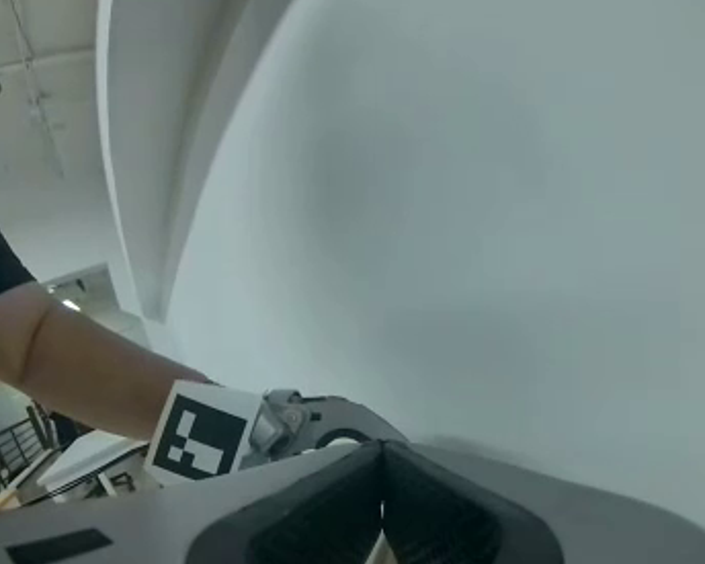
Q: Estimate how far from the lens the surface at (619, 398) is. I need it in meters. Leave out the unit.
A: 0.145
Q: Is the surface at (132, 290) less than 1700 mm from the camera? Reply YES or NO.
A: NO
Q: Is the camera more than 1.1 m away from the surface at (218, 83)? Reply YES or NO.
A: NO
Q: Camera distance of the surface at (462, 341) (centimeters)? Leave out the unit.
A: 23.9
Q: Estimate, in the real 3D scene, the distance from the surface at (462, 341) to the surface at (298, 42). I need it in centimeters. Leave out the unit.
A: 36.5
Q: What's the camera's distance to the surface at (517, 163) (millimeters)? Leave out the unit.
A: 170
